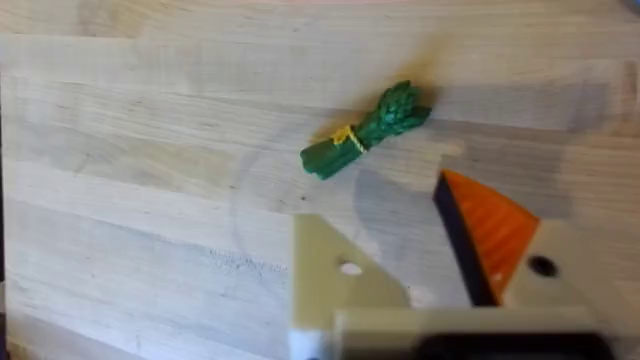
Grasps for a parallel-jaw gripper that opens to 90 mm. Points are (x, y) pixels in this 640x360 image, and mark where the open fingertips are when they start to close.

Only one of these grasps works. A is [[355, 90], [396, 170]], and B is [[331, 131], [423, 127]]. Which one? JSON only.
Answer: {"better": "A", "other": "finger_hits_object"}

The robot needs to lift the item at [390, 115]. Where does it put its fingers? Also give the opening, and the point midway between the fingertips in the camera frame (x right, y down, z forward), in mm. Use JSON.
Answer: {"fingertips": [[349, 112], [377, 164]], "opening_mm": 46, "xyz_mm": [36, -35, 281]}

